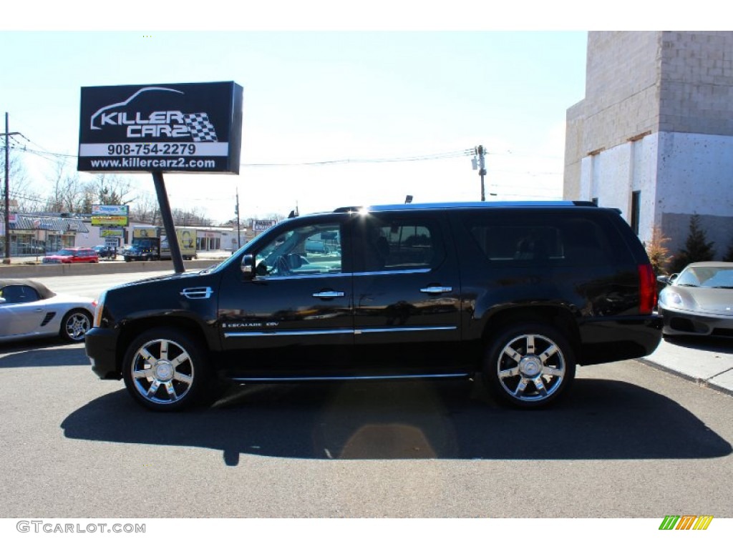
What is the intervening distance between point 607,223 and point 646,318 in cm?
97

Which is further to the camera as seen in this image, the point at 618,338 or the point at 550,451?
the point at 618,338

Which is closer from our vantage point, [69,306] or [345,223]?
[345,223]

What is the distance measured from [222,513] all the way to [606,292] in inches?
153

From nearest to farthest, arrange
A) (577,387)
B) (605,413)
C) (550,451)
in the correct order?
(550,451), (605,413), (577,387)

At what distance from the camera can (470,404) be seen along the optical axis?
5598 millimetres

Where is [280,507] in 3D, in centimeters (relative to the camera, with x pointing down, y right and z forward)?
(143, -52, 351)

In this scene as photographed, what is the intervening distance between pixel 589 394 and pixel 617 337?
89 centimetres

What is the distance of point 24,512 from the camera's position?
11.3 feet

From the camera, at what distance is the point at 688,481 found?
3.81 metres

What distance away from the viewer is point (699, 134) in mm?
19391

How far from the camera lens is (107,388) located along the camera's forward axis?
651 cm

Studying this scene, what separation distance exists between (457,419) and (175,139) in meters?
10.4

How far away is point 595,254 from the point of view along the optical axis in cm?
545

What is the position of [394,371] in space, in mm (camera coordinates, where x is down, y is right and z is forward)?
(905, 264, 5336)

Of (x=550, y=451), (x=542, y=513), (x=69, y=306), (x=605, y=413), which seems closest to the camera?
(x=542, y=513)

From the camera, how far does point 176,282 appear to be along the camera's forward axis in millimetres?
5398

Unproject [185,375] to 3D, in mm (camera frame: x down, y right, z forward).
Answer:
(960, -1720, 5422)

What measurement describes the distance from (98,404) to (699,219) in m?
20.1

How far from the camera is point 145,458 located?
4.32 metres

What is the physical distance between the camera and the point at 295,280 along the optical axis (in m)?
5.33

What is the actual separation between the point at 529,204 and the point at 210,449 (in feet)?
12.1
